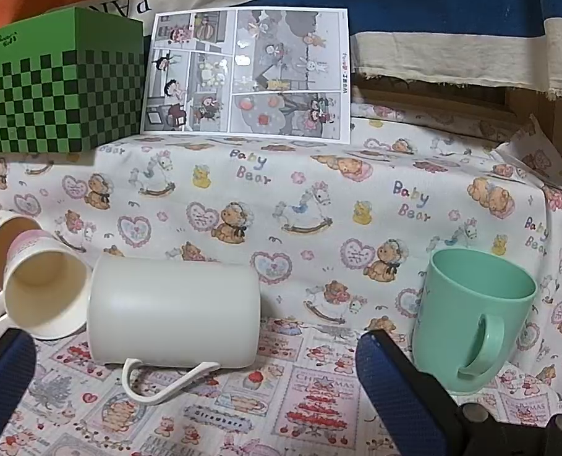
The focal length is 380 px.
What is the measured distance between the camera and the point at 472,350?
0.23 meters

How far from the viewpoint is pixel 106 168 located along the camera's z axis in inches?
12.25

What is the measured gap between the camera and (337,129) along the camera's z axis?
381 millimetres

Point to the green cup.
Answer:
[469, 318]

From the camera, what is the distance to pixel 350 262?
1.014ft

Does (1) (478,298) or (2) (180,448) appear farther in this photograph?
(1) (478,298)

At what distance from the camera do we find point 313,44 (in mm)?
380

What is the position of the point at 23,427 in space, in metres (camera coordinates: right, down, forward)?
(-0.151, 0.128, 0.169)

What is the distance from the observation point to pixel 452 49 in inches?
11.26

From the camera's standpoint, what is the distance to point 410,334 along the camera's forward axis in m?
0.33

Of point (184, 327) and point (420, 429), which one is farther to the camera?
point (184, 327)

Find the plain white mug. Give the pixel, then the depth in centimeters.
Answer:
(175, 311), 22.5 centimeters

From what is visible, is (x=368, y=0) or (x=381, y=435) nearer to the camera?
(x=381, y=435)

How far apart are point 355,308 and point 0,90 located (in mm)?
394

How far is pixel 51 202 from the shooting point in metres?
0.33

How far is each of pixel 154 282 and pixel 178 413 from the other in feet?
0.29

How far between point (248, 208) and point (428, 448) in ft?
0.83

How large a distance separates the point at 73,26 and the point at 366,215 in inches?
11.29

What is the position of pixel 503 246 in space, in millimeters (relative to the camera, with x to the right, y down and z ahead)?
(197, 16, 290)
